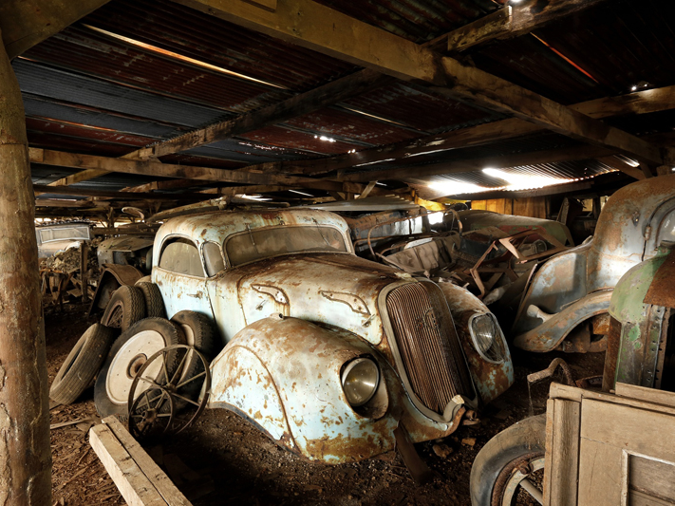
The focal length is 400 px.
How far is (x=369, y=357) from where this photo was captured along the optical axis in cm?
267

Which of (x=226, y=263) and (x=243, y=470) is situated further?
(x=226, y=263)

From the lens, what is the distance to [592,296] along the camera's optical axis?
12.9 feet

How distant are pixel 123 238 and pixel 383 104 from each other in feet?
21.0

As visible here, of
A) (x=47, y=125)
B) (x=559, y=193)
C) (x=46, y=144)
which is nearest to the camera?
(x=47, y=125)

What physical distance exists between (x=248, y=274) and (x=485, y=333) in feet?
7.06

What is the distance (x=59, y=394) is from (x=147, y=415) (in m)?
1.21

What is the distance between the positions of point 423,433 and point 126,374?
2.83m

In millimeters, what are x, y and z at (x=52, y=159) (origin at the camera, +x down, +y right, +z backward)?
(-1223, -3747, -5227)

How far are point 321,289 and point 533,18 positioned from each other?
233 centimetres

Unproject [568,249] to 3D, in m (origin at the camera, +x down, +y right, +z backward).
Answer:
(-0.05, 2.95, -5.19)

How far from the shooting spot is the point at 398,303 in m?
2.92

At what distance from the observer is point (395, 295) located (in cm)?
295

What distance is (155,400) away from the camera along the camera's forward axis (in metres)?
3.50

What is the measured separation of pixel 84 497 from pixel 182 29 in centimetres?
324

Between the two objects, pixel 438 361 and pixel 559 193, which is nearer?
pixel 438 361

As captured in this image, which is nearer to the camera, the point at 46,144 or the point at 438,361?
the point at 438,361

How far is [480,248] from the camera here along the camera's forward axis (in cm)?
733

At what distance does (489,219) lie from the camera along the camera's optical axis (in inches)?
357

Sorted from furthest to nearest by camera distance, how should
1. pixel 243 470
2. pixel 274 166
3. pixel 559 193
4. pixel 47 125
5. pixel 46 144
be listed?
pixel 559 193 → pixel 274 166 → pixel 46 144 → pixel 47 125 → pixel 243 470

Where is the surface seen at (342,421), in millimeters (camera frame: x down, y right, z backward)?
(1031, 28, -2468)

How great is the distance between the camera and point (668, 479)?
1342mm

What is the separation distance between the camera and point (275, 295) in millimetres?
3402
